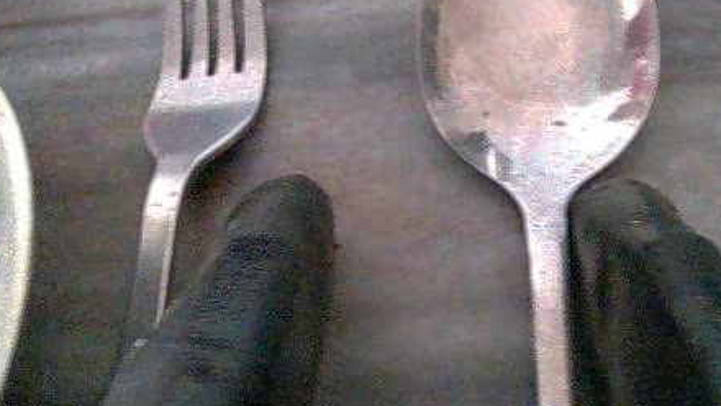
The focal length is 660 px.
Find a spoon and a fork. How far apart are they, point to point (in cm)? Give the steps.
Spoon: pixel (538, 40), depth ≈ 11.1 cm
Fork: pixel (207, 100), depth ≈ 11.7 cm
Offset across the image ≈ 5.9 cm
Depth offset = 11.7 - 11.1 = 0.6 cm
Straight-line distance = √(offset across the image² + depth offset²) = √(5.9² + 0.6²) = 5.9 cm
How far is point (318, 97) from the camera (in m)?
0.117
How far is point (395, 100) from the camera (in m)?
0.115
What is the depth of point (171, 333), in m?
0.065
